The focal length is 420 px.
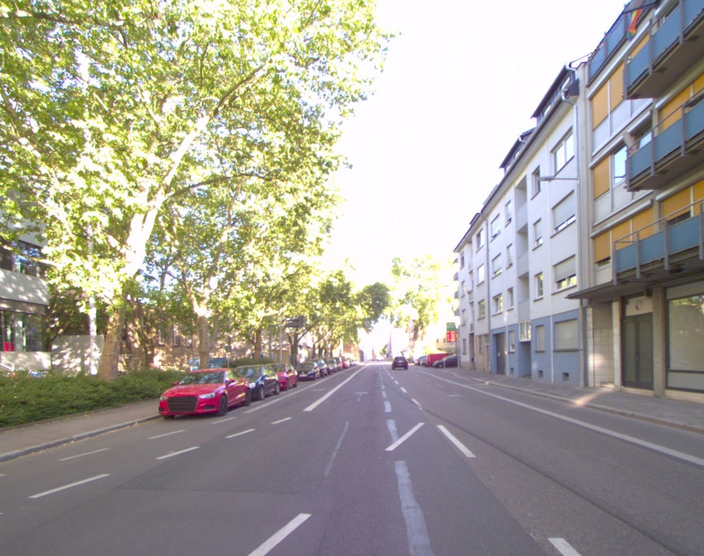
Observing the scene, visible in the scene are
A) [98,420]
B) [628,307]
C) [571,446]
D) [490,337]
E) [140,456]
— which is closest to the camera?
[571,446]

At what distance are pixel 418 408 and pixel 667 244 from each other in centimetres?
785

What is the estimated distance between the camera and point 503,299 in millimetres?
28801

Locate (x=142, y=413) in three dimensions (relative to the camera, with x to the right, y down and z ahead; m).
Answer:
(-6.76, 4.45, 13.47)

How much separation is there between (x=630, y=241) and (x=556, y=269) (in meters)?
6.07

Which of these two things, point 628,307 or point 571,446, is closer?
point 571,446

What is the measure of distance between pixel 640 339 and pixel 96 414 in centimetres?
1752

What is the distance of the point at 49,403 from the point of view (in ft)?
38.0

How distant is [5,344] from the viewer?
26050mm

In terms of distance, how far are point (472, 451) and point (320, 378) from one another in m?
27.7

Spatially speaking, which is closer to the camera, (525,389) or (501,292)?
(525,389)

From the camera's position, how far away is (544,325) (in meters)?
21.6

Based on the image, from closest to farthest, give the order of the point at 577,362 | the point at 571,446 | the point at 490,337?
the point at 571,446
the point at 577,362
the point at 490,337

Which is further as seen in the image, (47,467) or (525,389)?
(525,389)

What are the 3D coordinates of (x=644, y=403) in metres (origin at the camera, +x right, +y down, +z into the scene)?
(8.76, 3.73, 11.81)

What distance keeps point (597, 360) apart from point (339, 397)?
1056 centimetres

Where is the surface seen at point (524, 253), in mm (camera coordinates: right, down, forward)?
(10644, -1289, 26242)

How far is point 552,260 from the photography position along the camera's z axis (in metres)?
20.8

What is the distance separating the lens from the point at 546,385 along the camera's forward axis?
19.7 meters

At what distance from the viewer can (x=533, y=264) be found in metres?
23.4

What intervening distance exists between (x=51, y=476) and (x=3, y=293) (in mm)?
24621

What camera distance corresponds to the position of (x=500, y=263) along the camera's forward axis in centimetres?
3040

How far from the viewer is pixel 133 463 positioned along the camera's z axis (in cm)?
703
